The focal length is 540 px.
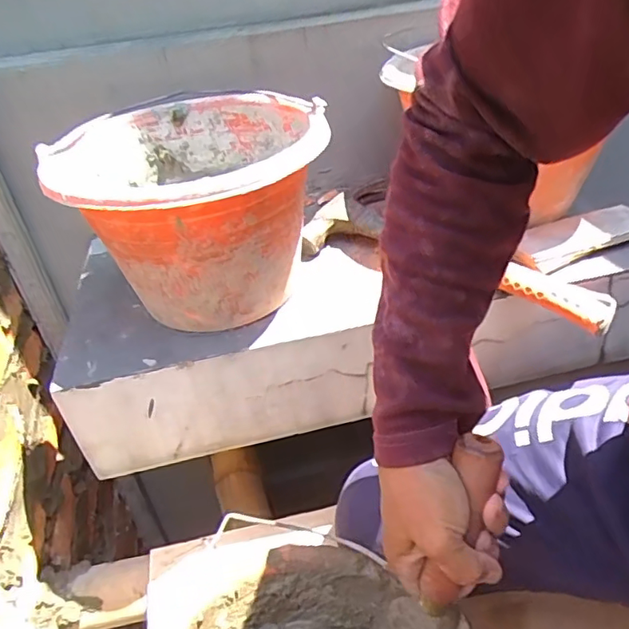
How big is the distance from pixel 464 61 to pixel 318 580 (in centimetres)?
38.9

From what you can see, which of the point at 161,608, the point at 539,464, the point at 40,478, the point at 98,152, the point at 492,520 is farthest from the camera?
the point at 40,478

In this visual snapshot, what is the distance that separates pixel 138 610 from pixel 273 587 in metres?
0.246

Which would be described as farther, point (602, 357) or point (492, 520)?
point (602, 357)

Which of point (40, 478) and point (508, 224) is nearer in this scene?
point (508, 224)

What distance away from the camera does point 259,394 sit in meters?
0.516

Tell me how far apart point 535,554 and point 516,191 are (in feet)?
0.961

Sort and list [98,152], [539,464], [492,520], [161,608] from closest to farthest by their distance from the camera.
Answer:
[492,520], [539,464], [98,152], [161,608]

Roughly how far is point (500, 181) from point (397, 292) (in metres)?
0.092

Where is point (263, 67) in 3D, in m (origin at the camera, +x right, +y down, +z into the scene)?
(-0.056, -0.269, 0.589)

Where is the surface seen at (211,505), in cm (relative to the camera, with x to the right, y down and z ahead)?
(-19.1, 35.6, 100.7)

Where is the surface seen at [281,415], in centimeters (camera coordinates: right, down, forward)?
(-3.3, 10.1, 54.0)

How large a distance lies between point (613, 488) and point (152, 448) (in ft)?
1.293

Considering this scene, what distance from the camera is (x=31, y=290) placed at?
0.667 meters

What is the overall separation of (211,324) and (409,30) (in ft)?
1.351

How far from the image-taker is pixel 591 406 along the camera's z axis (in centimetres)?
43.5

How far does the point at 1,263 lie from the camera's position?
631 millimetres

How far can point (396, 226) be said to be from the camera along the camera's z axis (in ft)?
1.147

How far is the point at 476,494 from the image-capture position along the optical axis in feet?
1.127

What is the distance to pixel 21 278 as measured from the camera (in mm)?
653

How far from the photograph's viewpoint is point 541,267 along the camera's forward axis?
523mm

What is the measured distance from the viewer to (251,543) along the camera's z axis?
61.3 centimetres

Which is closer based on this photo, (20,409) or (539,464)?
(539,464)
